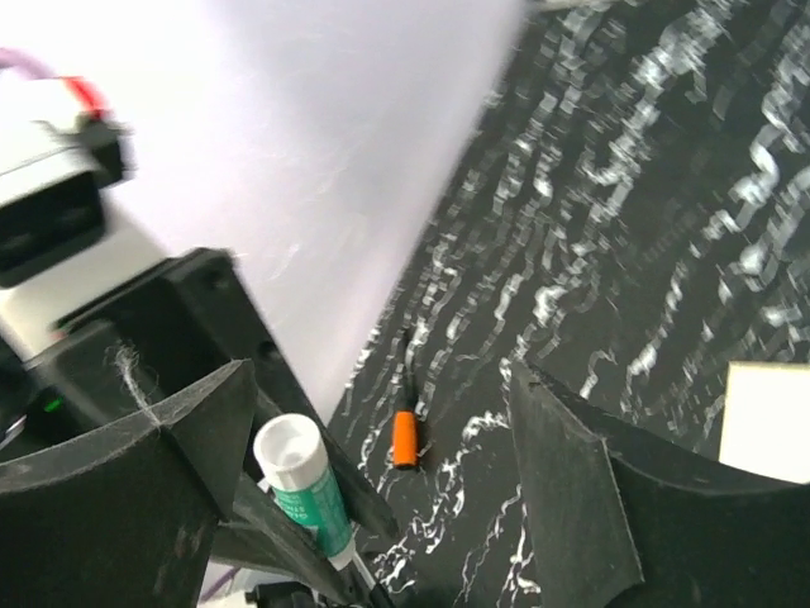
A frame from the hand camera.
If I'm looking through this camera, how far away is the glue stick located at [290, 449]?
Roughly 16.2 cm from the viewpoint.

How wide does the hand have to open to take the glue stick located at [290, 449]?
That'd be about 1.9 cm.

